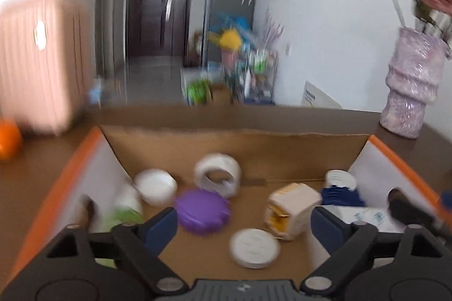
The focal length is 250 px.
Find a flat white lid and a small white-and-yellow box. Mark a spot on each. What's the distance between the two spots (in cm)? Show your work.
Flat white lid: at (254, 248), depth ≈ 20.7 cm
Small white-and-yellow box: at (293, 210), depth ≈ 21.1 cm
Difference across the image ≈ 4.6 cm
Depth difference = 21.1 - 20.7 = 0.4 cm
Total distance = √(difference across the image² + depth difference²) = √(4.6² + 0.4²) = 4.6 cm
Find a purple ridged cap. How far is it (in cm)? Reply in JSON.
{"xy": [202, 210], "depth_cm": 22.9}
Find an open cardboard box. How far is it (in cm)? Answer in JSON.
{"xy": [240, 139], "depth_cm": 26.5}
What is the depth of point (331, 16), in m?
1.141
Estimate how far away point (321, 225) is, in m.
0.122
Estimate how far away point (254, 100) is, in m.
1.994
